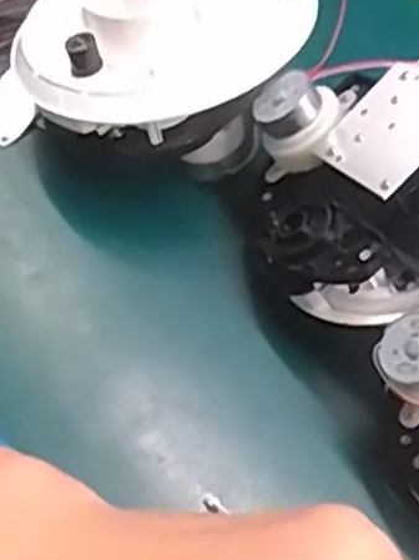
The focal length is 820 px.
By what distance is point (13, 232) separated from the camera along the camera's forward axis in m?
0.351

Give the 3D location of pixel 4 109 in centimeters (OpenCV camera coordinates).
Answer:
(-9.2, -7.5, 38.3)

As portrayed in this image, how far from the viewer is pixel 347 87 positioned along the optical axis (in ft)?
1.113

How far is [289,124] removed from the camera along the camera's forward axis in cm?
31.7

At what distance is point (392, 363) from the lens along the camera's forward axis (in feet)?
0.880

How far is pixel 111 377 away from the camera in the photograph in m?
0.330

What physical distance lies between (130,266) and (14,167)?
7.1cm

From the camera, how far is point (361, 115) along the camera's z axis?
12.28 inches

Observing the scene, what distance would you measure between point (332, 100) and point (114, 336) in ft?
0.406

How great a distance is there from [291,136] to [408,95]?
0.145ft

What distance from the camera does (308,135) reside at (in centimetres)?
32.0

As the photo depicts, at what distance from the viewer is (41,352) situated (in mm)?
327

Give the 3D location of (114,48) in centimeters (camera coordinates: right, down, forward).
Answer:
(-3.8, -8.9, 33.9)

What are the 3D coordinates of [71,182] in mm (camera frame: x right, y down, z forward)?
(-60, -41, 366)

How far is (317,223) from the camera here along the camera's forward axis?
309 mm

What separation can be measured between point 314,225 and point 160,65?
89 mm
